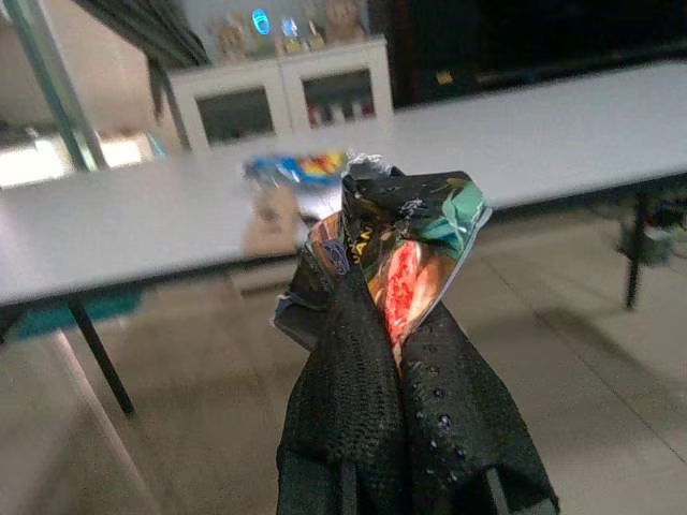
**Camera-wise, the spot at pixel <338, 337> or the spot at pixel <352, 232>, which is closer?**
spot at pixel <338, 337>

